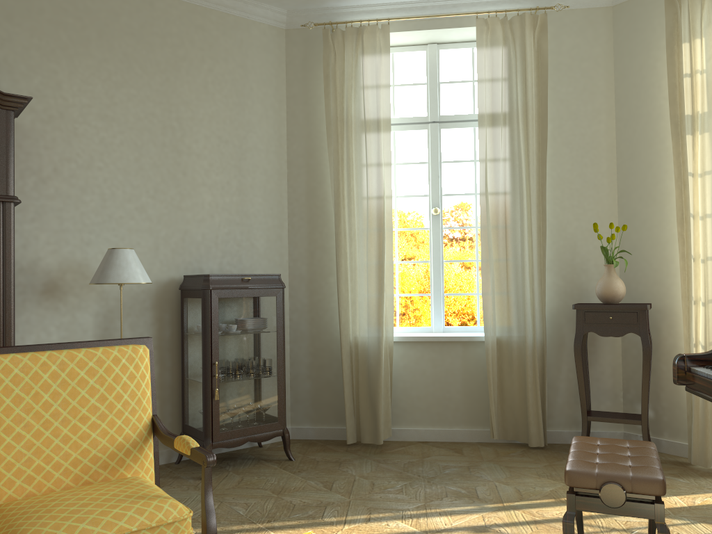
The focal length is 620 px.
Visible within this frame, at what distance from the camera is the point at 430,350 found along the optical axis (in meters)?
5.07

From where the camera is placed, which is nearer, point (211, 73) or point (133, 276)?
point (133, 276)

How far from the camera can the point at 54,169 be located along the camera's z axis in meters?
4.14

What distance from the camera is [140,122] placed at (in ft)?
14.8

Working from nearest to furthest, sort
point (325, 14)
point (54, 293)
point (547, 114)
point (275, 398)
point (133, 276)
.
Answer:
1. point (133, 276)
2. point (54, 293)
3. point (275, 398)
4. point (547, 114)
5. point (325, 14)

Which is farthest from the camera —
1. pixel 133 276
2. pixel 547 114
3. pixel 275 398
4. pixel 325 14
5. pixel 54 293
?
pixel 325 14

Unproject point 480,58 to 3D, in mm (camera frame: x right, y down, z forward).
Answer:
(991, -1654, 4896)

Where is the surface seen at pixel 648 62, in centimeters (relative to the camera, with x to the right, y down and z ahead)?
(224, -156, 471)

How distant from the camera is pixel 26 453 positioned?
2.27 meters

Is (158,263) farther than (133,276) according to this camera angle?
Yes

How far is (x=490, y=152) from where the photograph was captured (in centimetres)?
493

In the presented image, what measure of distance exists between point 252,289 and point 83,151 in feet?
4.92

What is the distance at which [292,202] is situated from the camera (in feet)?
17.2

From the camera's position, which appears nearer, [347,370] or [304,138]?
[347,370]

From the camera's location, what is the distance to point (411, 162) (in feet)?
17.8

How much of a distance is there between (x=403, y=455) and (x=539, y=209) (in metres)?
2.17

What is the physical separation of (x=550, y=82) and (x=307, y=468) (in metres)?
3.55

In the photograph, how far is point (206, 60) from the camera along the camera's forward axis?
15.9 ft

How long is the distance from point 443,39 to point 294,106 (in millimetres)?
1419

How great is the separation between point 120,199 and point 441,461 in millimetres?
2979

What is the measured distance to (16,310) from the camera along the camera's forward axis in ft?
13.1

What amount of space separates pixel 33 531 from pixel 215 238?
313cm

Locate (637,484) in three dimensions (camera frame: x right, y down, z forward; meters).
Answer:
(1.07, 0.82, 2.34)
